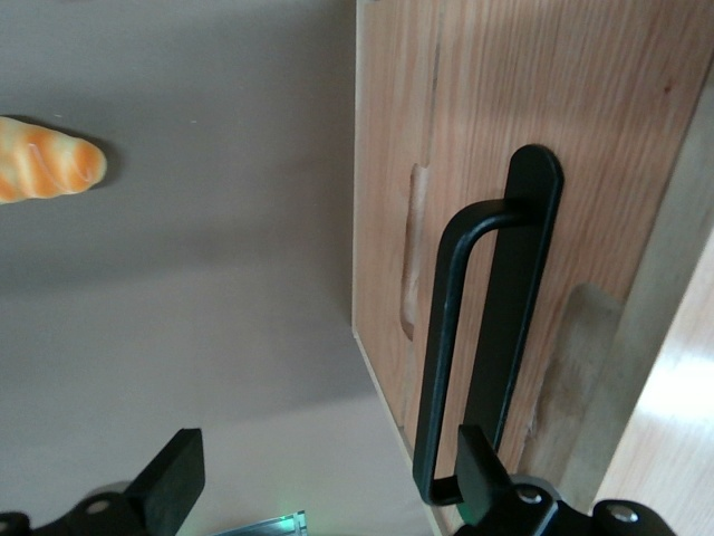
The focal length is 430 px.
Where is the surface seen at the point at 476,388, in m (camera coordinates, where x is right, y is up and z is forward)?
(0.057, -0.055, 0.211)

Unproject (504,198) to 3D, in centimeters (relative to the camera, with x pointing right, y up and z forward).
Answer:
(5.7, 3.0, 17.2)

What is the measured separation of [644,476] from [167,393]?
0.451m

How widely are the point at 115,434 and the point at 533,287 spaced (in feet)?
1.617

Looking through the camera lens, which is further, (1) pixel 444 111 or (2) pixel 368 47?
(2) pixel 368 47

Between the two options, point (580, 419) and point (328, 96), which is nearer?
point (580, 419)

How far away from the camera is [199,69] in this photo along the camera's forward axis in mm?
338

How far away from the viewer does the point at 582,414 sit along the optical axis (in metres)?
0.146

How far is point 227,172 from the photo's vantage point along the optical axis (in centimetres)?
37.8

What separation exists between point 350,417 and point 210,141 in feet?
1.218

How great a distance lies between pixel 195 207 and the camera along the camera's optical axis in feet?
1.264

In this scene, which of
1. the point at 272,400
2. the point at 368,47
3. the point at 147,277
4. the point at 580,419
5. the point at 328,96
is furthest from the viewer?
the point at 272,400

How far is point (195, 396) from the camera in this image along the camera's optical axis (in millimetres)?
481

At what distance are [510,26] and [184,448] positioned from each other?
0.188 m

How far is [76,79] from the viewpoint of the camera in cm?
32.1

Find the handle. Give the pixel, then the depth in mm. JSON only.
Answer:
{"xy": [482, 336], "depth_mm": 201}

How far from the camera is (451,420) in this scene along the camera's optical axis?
10.11 inches

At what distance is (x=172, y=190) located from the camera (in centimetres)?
37.4
